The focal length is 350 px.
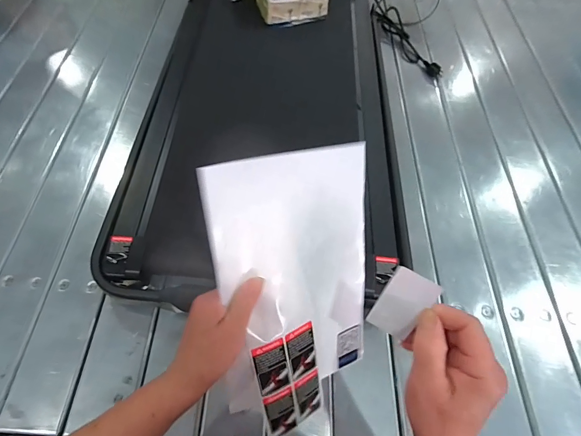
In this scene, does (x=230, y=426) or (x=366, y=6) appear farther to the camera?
(x=366, y=6)

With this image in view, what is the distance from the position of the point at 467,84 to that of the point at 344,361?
2.863 feet

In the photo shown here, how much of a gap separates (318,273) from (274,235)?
0.073 metres

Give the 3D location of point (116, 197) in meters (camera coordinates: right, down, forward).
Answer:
(-0.329, -0.038, 0.641)

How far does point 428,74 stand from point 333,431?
929 mm

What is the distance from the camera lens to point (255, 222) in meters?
0.313

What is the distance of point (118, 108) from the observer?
878mm

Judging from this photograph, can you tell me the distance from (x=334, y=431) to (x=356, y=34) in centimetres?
92.1

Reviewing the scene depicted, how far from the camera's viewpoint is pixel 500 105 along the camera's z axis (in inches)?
40.61

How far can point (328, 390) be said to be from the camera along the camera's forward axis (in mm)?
544

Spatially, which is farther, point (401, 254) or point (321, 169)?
point (401, 254)

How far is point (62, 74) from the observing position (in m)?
0.935

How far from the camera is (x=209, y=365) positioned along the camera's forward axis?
11.53 inches

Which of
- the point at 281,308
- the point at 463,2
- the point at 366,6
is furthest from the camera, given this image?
the point at 463,2

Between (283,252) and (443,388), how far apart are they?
17.0 cm

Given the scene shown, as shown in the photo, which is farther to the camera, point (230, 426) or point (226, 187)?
point (230, 426)

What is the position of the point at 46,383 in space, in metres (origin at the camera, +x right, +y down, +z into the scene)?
(-0.383, 0.260, 0.518)

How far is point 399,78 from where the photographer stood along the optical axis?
1011mm

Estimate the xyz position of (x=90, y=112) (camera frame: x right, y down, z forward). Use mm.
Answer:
(-509, -266, 866)

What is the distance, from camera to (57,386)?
0.517m

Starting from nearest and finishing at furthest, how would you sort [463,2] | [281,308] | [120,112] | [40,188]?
[281,308], [40,188], [120,112], [463,2]

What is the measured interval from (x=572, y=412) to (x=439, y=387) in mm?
509

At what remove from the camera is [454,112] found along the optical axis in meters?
0.960
